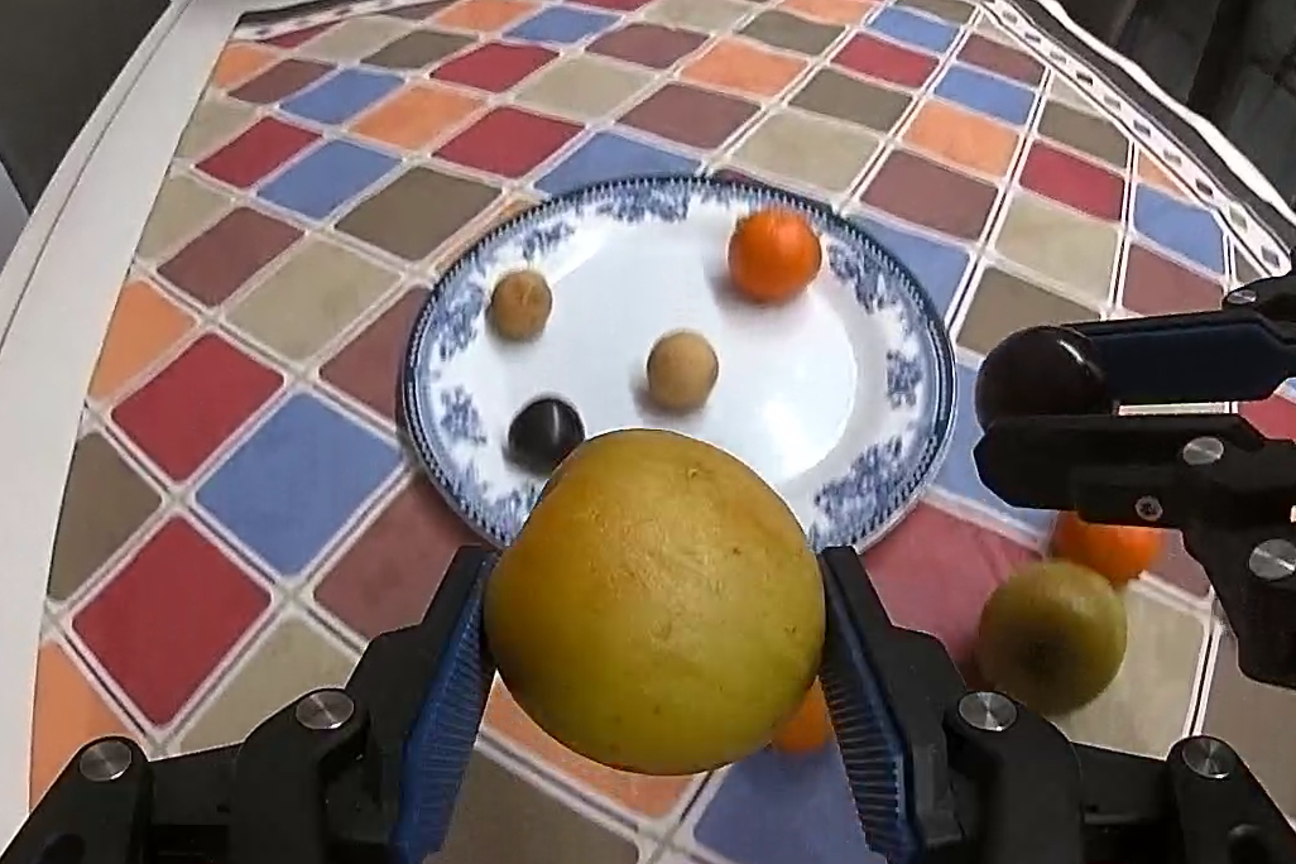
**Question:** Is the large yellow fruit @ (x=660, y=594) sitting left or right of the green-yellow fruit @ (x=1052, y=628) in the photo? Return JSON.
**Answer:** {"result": "left"}

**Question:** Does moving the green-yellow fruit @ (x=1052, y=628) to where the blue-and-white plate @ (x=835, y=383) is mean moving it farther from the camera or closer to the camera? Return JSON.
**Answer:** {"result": "farther"}

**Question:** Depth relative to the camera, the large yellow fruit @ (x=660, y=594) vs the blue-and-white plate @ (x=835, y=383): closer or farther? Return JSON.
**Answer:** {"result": "closer"}

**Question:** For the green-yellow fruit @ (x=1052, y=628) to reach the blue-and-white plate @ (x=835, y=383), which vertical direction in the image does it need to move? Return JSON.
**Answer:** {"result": "up"}

